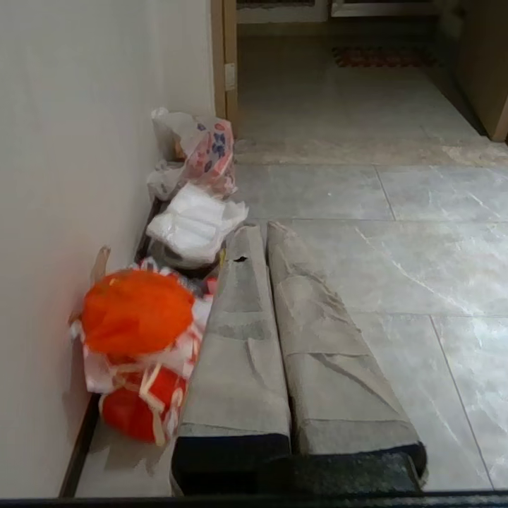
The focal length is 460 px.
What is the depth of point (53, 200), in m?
0.744
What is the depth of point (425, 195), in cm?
155.8
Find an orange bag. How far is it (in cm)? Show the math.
Location: (136, 309)
Edge pixels: (81, 315), (191, 309)
Size in pixels = √((191 - 81)² + (315 - 309)²) = 110 px
True size ≈ 19.1 cm
Distance from the camera = focal length · true size / size in pixels = 460 · 19.1 / 110 = 79.9 cm
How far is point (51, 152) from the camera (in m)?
0.727
